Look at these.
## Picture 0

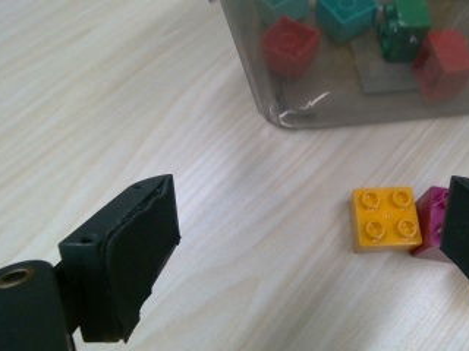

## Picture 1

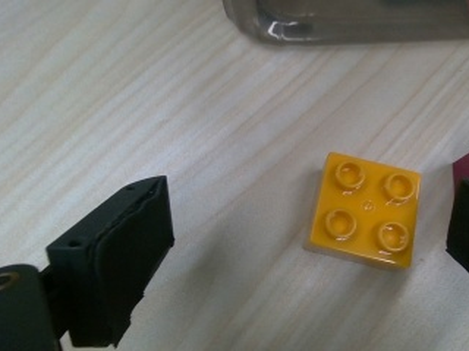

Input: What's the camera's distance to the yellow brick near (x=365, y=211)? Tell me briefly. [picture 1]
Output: The depth is 103 millimeters.
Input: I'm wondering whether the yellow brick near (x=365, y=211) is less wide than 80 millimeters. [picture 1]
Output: yes
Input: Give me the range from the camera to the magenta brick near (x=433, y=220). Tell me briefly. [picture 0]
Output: I'd say 156 millimeters.
